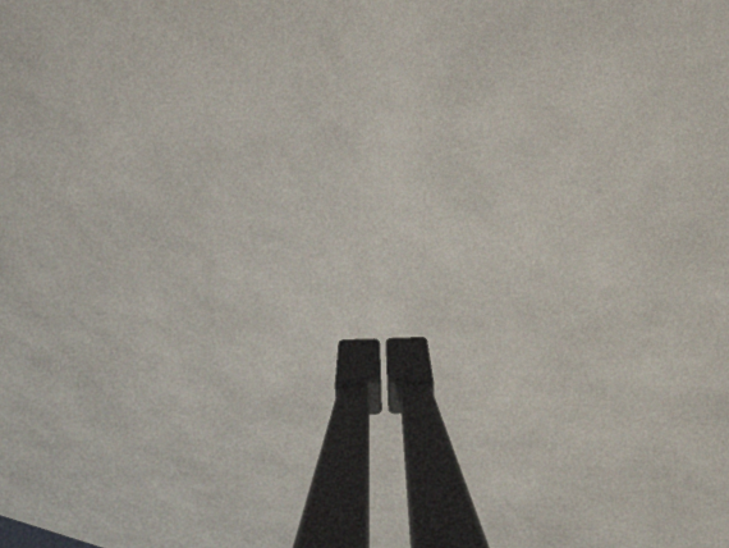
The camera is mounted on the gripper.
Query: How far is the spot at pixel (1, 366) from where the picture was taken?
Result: 66.5 cm
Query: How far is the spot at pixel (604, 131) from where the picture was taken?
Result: 32.3 cm
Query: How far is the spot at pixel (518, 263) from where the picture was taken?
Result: 39.3 cm
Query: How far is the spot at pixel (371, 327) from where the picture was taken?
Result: 46.8 cm
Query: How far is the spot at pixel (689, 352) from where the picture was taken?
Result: 40.0 cm
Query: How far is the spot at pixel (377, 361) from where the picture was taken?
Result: 11.3 cm
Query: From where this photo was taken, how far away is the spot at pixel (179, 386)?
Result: 59.3 cm
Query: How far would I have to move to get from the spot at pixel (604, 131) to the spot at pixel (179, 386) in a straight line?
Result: 45.7 cm
